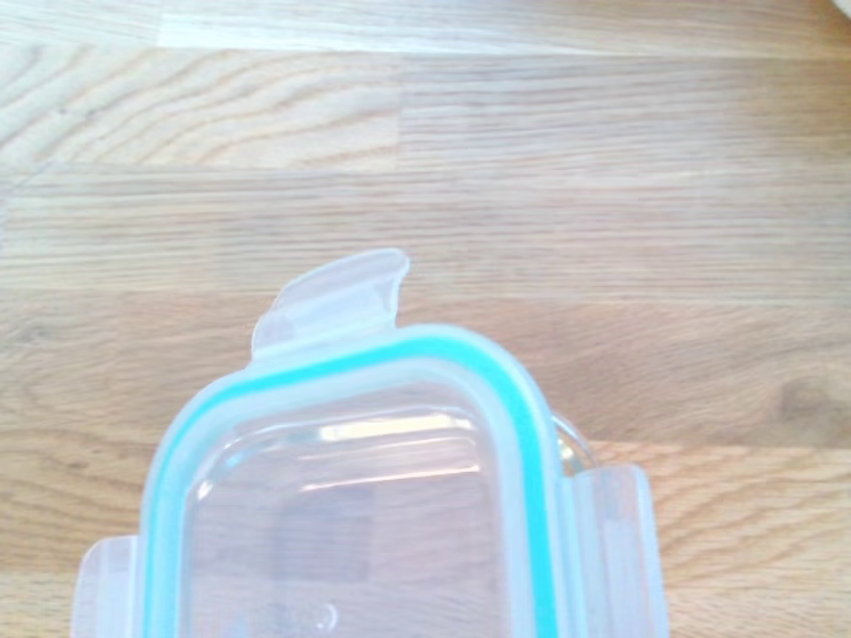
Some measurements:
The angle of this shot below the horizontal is 77 deg.
